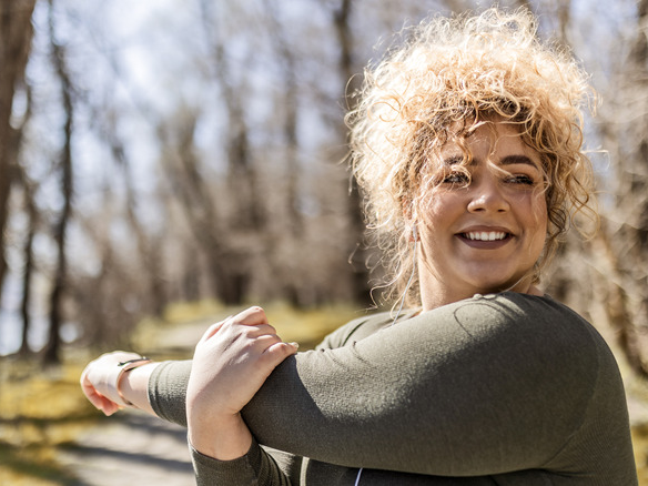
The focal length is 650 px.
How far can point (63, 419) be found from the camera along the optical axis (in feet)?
24.4

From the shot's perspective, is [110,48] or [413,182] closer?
[413,182]

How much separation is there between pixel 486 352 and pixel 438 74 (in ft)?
2.03

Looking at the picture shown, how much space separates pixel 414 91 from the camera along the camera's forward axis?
1362 millimetres

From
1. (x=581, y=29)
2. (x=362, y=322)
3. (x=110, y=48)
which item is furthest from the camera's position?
(x=110, y=48)

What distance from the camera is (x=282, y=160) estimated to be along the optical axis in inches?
736

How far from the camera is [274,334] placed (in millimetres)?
1222

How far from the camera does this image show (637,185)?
19.2 feet

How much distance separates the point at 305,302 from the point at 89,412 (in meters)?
15.0

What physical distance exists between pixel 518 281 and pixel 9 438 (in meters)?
6.55

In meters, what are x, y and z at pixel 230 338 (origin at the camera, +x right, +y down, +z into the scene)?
(-0.17, 0.18, 1.19)

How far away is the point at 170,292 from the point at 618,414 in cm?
2705

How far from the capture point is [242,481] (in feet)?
3.95

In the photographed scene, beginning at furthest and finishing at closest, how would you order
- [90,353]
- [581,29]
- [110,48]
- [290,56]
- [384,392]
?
[290,56] > [90,353] > [110,48] > [581,29] > [384,392]

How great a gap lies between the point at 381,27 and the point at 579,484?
11942 millimetres

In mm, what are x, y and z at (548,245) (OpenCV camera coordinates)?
(551, 7, 1560)

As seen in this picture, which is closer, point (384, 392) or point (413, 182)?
point (384, 392)

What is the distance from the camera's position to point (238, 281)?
24235 mm

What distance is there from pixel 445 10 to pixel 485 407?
6.59m

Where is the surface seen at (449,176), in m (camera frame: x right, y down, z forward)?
(0.25, -0.13, 1.28)

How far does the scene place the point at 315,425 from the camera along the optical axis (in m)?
1.08

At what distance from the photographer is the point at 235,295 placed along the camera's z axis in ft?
79.8

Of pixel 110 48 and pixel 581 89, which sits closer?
pixel 581 89
